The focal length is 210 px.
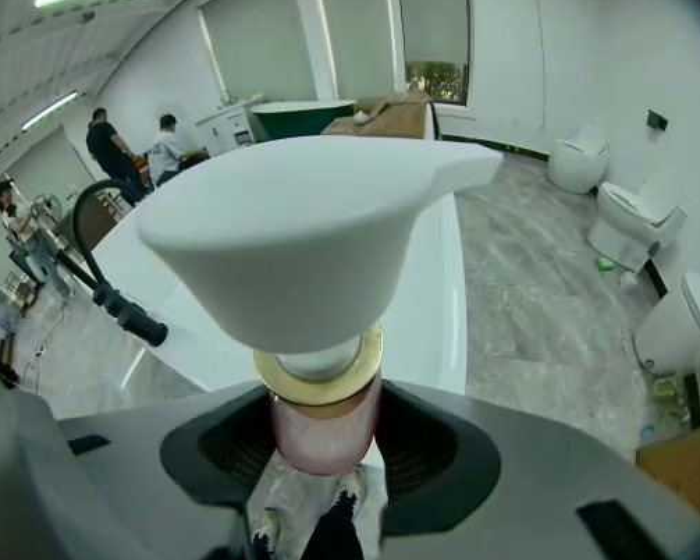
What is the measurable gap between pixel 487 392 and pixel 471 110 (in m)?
2.719

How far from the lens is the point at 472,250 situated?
1.067 meters

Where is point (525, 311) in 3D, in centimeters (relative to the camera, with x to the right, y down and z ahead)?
(80.0, 14.0, 81.4)

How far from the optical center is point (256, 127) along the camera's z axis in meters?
2.170

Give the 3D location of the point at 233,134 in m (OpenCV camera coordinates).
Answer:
(-1.529, -1.970, 2.235)

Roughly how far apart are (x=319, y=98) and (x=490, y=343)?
301.8cm

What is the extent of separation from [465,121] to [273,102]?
248.4 cm

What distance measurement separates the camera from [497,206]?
4.264ft

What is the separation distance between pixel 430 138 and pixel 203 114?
3.576 meters

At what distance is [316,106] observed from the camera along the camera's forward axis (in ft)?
6.017

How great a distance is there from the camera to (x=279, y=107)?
75.42 inches

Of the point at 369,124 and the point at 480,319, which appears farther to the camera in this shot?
the point at 369,124

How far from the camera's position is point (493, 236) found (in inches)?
44.16

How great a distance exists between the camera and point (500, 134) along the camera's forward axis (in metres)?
1.890

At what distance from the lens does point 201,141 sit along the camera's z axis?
2.769 metres

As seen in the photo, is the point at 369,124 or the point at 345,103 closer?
the point at 369,124

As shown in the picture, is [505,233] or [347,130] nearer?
[505,233]
